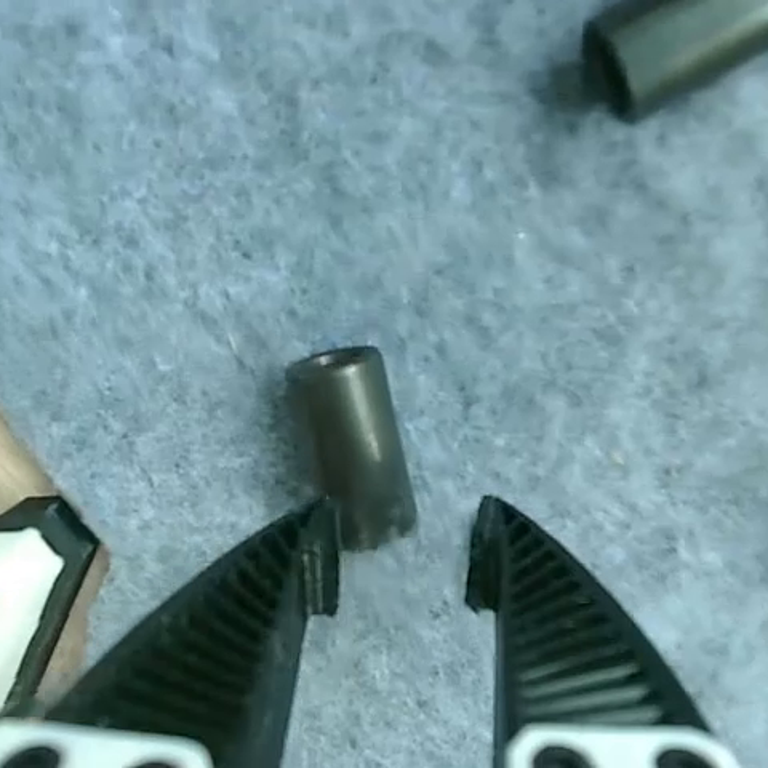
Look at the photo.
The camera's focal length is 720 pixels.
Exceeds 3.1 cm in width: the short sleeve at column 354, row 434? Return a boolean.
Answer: false
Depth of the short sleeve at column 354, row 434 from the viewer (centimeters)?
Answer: roughly 12.5 cm
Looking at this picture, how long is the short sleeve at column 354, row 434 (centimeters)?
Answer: roughly 3.6 cm
